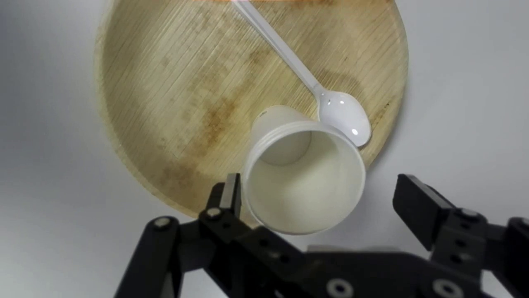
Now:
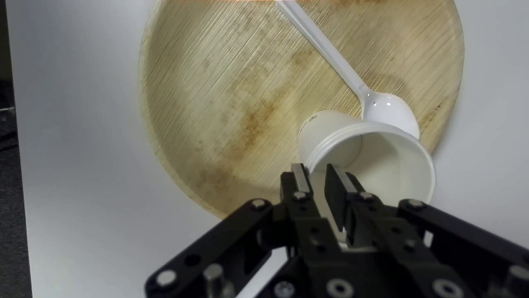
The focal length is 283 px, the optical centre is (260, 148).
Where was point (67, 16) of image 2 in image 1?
[18, 11]
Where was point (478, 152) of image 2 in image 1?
[427, 144]
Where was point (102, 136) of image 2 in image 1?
[62, 134]
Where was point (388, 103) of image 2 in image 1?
[342, 101]
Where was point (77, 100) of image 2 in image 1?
[34, 98]
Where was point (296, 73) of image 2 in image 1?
[255, 72]
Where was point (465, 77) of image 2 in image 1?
[414, 75]
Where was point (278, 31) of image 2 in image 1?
[235, 31]
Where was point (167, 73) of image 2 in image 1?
[125, 71]
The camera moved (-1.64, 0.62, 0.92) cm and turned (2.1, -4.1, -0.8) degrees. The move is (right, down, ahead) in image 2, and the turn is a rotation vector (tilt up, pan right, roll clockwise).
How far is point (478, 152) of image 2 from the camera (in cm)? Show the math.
In image 1: (427, 144)
Lens distortion: small
With the camera's turn undone = (427, 144) rotated by (-2.1, 4.1, 0.8) degrees = (456, 157)
Parallax in x = 456 - 478 = -22 px
Pixels from centre = 456 - 260 = 196 px
Depth = (focal length * move right - pixels from centre * move ahead) / parallax = (283 * (-1.64) - 196 * 0.92) / (-22) = (-464.12 - 180.32) / (-22) = -644.44 / (-22) = 29.3 cm
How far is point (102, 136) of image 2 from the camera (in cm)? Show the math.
In image 1: (62, 134)
Lens distortion: small
With the camera's turn undone = (62, 134) rotated by (-2.1, 4.1, 0.8) degrees = (91, 142)
Parallax in x = 91 - 102 = -11 px
Pixels from centre = 91 - 260 = -169 px
Depth = (focal length * move right - pixels from centre * move ahead) / parallax = (283 * (-1.64) - (-169) * 0.92) / (-11) = (-464.12 - (-155.48)) / (-11) = -308.64 / (-11) = 28.1 cm
